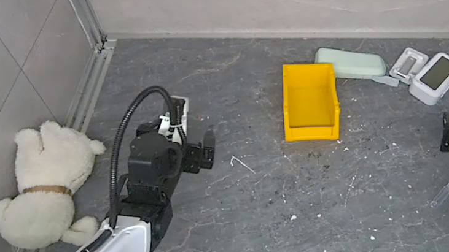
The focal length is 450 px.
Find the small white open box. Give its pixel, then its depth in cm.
(405, 68), 114.4 cm
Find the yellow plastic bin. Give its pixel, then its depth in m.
(312, 111), 1.112 m
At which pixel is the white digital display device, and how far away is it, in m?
(441, 74), 1.094 m
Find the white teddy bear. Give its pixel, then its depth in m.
(54, 159), 0.892 m
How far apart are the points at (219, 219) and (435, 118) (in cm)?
55.2
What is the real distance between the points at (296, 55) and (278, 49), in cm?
5.2
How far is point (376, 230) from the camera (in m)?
0.892
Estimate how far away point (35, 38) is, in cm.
99.5
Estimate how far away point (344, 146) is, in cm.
101.8
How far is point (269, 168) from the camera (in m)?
0.979
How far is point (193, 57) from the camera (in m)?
1.191
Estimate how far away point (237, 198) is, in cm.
93.5
